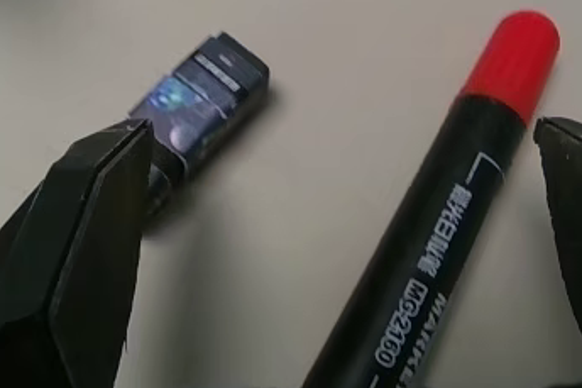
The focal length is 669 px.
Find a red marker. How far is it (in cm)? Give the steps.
Pixel: (449, 218)
Endpoints: (403, 198), (476, 238)
Size in the image = √((476 − 403)² + (238 − 198)²) = 83 px
Physical size ≈ 1.7 cm
Distance from the camera = focal length × physical size ÷ size in the image = 669 × 1.7 ÷ 83 = 13.7 cm
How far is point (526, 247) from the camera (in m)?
0.154
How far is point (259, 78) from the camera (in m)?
0.151
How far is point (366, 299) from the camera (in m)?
0.134
